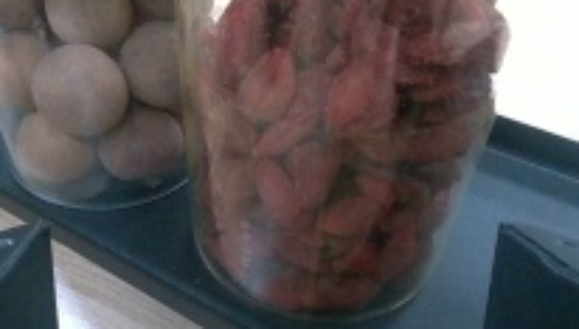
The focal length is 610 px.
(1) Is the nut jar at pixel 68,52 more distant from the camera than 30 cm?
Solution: Nope
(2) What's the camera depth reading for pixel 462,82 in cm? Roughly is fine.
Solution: 10
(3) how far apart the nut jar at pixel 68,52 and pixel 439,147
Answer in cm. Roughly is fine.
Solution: 7
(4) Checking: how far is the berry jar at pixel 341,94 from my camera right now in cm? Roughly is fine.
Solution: 9
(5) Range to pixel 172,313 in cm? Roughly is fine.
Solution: 14
